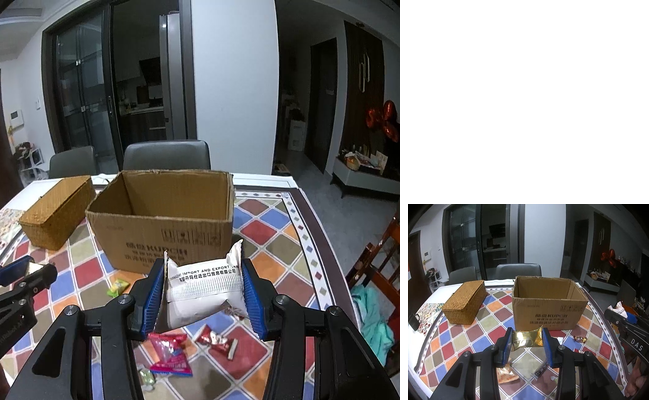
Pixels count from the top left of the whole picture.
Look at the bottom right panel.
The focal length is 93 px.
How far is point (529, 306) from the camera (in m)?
0.25
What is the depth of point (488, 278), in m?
2.43
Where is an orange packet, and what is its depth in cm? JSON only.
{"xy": [506, 375], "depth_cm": 18.7}
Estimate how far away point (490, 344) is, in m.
0.28
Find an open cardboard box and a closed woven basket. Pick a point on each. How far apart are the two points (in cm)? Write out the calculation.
Open cardboard box: at (548, 308), depth: about 25.2 cm
Closed woven basket: at (465, 302), depth: about 31.4 cm
Offset across the image: about 30.9 cm
Depth offset = 31.4 - 25.2 = 6.2 cm
Distance = sqrt(offset across the image^2 + depth offset^2) = sqrt(30.9^2 + 6.2^2) = 31.5 cm
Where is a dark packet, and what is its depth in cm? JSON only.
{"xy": [541, 369], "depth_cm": 21.2}
